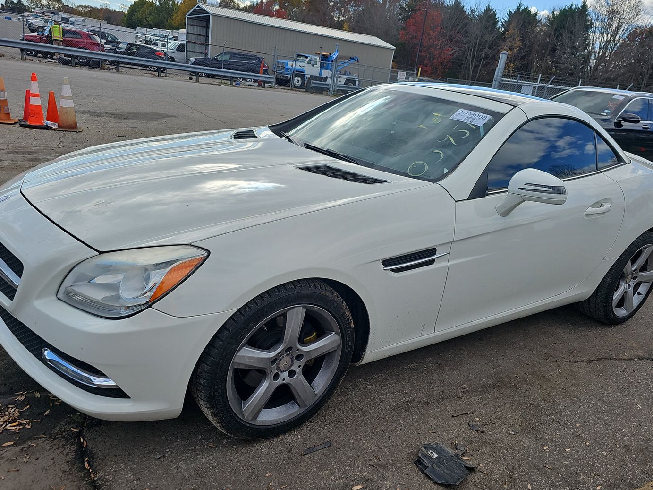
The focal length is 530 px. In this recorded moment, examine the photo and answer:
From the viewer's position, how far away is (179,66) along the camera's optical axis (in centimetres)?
2295

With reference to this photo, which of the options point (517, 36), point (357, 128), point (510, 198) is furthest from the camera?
point (517, 36)

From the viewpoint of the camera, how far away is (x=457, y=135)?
2.99 m

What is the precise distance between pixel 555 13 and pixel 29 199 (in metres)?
68.4

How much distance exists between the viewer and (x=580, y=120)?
3527 mm

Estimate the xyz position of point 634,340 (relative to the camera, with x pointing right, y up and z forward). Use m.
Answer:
(2.28, -0.71, 3.92)

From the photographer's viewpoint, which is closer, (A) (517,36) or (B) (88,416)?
(B) (88,416)

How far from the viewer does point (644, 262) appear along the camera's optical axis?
4048 mm

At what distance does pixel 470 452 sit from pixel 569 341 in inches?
66.1

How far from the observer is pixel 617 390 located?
10.6 feet

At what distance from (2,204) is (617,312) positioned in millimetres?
4084

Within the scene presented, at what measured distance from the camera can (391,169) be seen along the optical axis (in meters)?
2.88

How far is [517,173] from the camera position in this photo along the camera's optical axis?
2.68 m

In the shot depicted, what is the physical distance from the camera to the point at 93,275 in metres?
1.95

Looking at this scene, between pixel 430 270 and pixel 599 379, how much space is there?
1575 millimetres

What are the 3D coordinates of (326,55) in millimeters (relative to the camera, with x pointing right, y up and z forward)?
(-40, 12022, 33355)

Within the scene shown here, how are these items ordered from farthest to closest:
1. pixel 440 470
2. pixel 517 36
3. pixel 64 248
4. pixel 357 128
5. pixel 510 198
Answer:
pixel 517 36, pixel 357 128, pixel 510 198, pixel 440 470, pixel 64 248

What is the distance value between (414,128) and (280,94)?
21.8 m

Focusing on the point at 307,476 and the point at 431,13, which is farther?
the point at 431,13

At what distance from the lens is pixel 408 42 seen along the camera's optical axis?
221 feet

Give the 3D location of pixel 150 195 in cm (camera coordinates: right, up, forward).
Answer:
(-79, 22, 235)

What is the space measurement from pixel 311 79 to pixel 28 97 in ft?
74.6

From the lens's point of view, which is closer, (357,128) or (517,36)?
(357,128)
